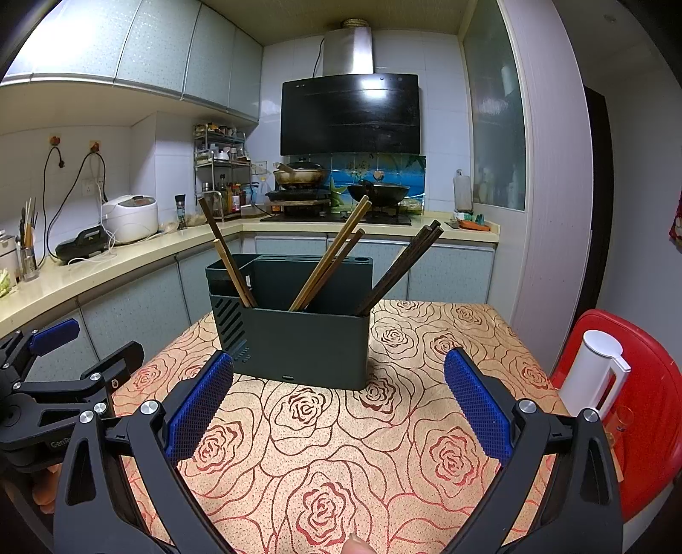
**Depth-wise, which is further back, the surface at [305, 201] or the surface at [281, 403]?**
the surface at [305, 201]

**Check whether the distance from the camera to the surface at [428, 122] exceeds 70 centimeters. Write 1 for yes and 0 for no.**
1

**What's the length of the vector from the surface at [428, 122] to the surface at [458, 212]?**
59.5 centimeters

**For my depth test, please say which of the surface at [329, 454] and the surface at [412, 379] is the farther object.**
the surface at [412, 379]

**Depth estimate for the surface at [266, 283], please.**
34.1 centimeters

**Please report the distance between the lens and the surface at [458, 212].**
138.8 centimeters

